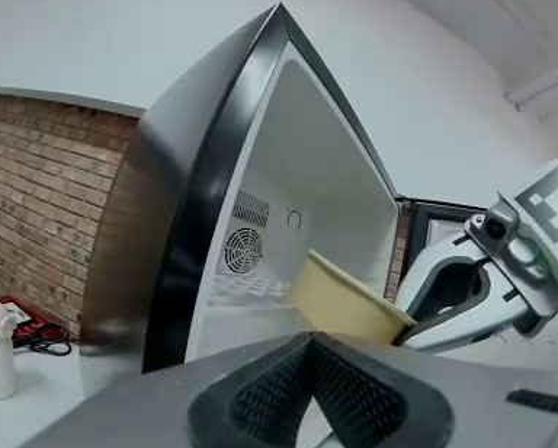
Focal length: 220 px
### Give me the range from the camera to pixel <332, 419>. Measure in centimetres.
Approx. 8.1 centimetres

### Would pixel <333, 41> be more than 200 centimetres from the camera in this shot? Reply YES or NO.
NO

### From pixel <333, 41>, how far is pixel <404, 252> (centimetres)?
Approx. 107.2 centimetres

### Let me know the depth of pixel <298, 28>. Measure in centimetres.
Approx. 13.3 centimetres

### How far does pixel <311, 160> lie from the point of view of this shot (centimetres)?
Approx. 29.1 centimetres

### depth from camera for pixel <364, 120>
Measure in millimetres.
Approx. 841 millimetres

